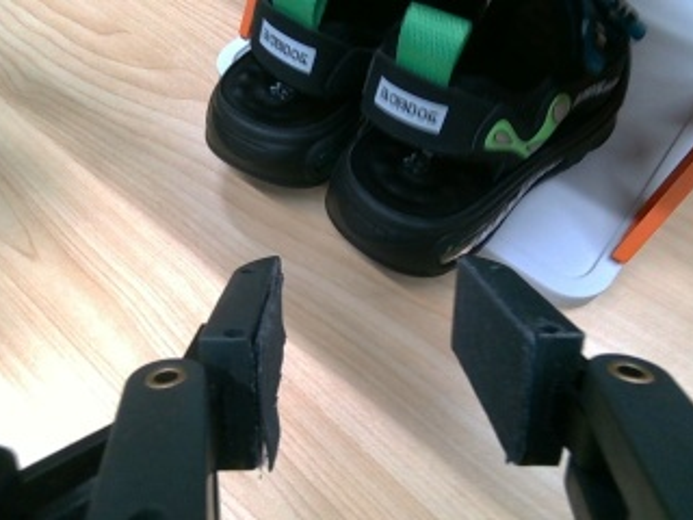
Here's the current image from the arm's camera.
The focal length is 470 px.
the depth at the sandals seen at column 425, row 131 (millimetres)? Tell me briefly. The depth of the sandals seen at column 425, row 131 is 180 mm.
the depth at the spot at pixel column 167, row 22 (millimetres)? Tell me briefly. The depth of the spot at pixel column 167, row 22 is 306 mm.
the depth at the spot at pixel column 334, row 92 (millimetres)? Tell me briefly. The depth of the spot at pixel column 334, row 92 is 214 mm.
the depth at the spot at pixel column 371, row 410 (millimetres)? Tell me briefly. The depth of the spot at pixel column 371, row 410 is 200 mm.
